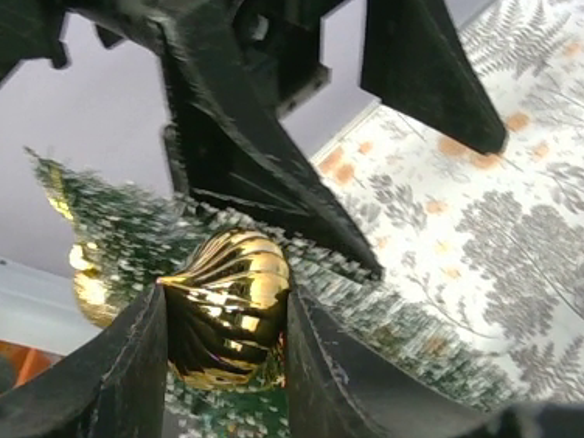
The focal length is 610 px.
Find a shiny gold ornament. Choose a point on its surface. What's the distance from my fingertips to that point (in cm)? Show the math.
Where the fingertips would meet: at (222, 300), depth ≈ 14.9 cm
Shiny gold ornament: at (225, 300), depth ≈ 13.1 cm
Forward = object depth - fingertip depth = 13.1 - 14.9 = -1.8 cm
Right of the fingertips ≈ 0.1 cm
Down from the fingertips ≈ -0.2 cm
Total distance = √(forward² + right² + down²) = √((-1.8)² + 0.1² + (-0.2)²) = 1.8 cm
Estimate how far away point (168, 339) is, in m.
0.103
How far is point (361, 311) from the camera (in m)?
0.216
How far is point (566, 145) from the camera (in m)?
0.509
